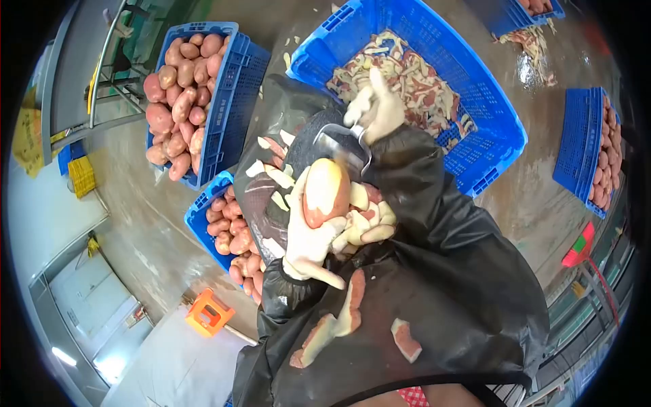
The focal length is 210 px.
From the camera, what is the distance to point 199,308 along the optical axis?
136.9 cm

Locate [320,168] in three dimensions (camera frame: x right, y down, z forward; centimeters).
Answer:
(-0.8, -4.3, 29.0)

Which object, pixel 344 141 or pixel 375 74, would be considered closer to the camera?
pixel 375 74

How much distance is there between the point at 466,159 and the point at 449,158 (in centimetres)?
9.7

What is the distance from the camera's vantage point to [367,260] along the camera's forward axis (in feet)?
1.025

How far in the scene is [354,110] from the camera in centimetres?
28.5

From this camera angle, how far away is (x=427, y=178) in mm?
268

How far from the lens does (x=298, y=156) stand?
331 mm

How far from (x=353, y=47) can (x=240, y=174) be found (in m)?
0.559

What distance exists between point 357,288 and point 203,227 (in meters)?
0.755

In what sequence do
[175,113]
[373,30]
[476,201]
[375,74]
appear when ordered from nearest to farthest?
[375,74] → [175,113] → [373,30] → [476,201]

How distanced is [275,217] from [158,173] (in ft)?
3.846

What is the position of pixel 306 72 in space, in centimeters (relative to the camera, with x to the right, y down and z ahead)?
(-5.4, -34.4, 48.6)

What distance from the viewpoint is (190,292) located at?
63.05 inches

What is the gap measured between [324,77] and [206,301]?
1.795 metres

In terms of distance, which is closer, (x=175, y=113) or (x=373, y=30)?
(x=175, y=113)

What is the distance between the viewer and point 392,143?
0.905 feet

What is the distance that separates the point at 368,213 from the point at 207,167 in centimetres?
59.9

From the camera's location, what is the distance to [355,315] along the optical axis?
0.205 m

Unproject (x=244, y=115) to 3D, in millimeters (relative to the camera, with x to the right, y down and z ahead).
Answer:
(-321, -328, 714)

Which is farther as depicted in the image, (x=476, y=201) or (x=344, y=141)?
(x=476, y=201)

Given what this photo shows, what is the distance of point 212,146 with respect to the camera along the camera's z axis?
0.617m

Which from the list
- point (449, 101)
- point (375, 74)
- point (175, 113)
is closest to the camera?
point (375, 74)
